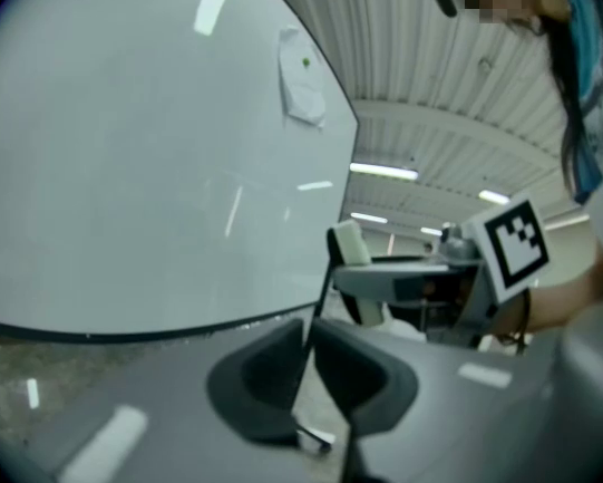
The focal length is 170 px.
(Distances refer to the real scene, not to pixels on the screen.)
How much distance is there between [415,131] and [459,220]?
3.630 meters

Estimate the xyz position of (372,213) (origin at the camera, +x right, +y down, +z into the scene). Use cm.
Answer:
(196.9, -76.6, 437.5)

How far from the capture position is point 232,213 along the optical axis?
1.017 ft

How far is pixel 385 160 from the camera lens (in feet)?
9.271

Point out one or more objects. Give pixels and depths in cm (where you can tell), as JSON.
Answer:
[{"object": "eraser", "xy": [351, 245], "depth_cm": 16.2}, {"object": "whiteboard", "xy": [114, 152]}]

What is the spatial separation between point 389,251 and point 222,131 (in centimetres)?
542.0

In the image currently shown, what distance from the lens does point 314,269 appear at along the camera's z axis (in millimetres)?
618

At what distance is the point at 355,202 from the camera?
4.592m

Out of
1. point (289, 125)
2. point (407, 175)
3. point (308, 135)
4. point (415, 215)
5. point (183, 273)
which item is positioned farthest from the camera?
point (415, 215)

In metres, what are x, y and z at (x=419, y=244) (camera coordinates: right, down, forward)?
(3.537, 0.122, 4.407)

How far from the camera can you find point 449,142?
1738mm

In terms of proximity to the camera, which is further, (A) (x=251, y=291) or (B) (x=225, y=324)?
(A) (x=251, y=291)

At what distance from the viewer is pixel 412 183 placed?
10.427 ft

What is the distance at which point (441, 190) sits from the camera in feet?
9.683

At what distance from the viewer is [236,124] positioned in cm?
27.1

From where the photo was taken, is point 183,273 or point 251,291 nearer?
point 183,273

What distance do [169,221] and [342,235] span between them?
254 millimetres

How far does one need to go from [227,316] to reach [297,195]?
1.142ft
